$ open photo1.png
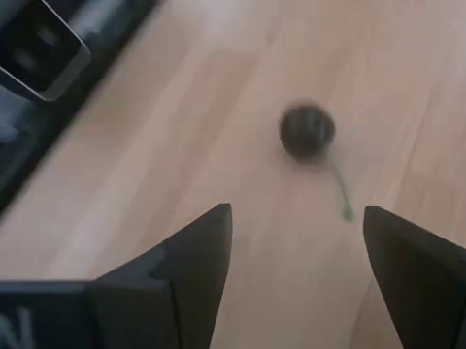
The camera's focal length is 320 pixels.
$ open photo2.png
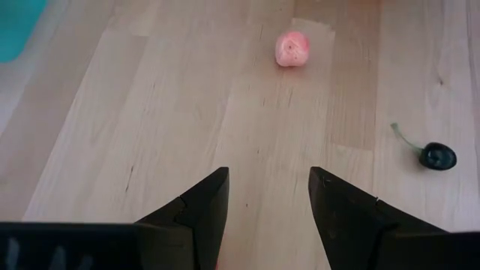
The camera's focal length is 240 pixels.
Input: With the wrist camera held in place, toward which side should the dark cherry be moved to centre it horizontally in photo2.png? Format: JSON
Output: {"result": "left"}
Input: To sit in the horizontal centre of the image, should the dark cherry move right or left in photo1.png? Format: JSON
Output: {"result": "left"}
